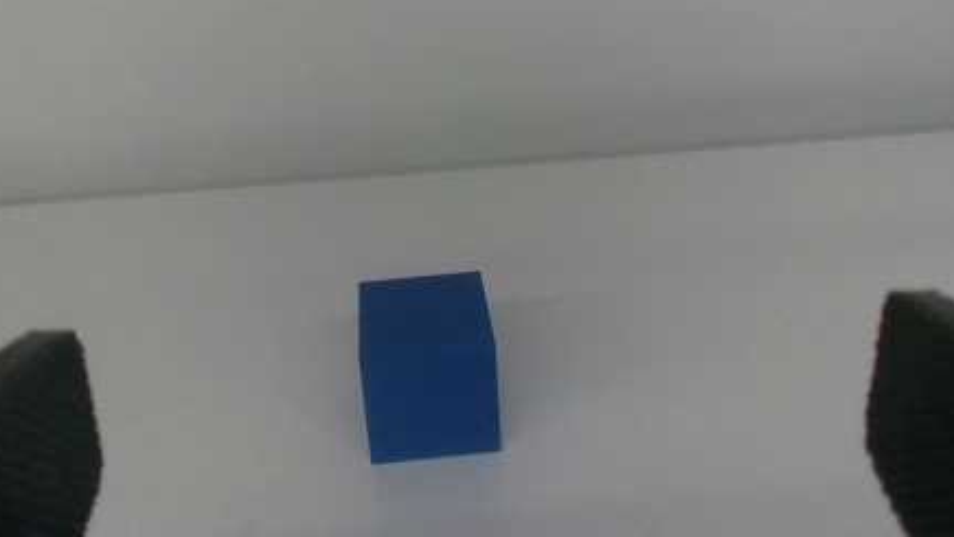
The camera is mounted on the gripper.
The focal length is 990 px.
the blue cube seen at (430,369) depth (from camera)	14 inches
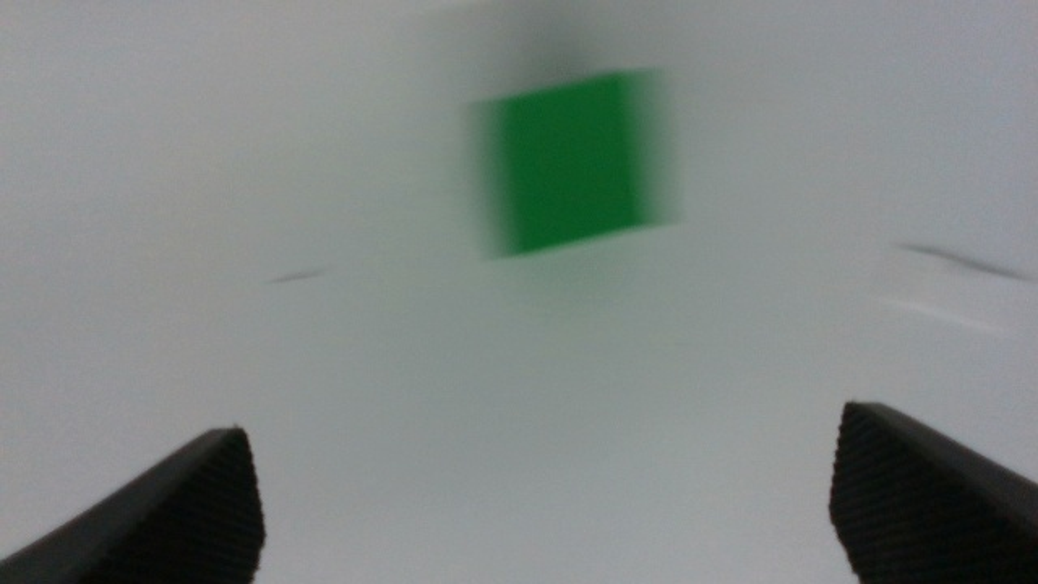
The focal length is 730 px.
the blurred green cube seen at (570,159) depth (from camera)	9 inches
